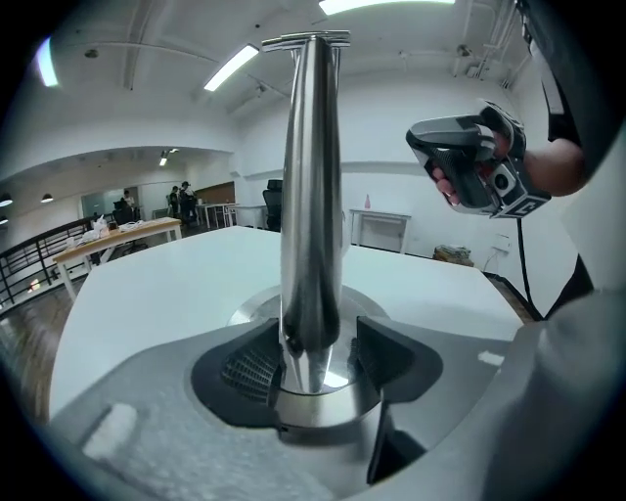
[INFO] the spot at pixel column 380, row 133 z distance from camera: 1.82 m
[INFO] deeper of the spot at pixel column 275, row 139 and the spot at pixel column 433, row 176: The spot at pixel column 275, row 139
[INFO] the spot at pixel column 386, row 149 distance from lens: 1.87 m
